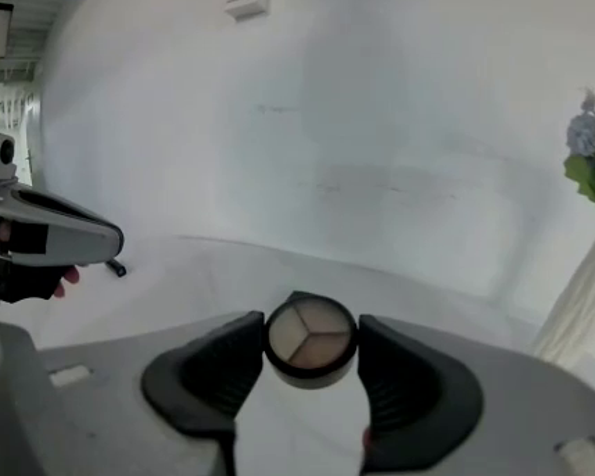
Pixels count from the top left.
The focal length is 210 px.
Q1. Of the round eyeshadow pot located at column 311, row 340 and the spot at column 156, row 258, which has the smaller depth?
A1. The round eyeshadow pot located at column 311, row 340 is closer.

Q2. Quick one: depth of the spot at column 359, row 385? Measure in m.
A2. About 0.215 m.

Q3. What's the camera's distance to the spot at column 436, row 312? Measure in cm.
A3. About 30.9 cm from the camera.

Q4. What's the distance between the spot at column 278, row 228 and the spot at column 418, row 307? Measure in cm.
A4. It's about 32.6 cm.

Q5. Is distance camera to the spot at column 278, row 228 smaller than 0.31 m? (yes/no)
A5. no

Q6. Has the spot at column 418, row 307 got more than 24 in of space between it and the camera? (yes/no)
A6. no

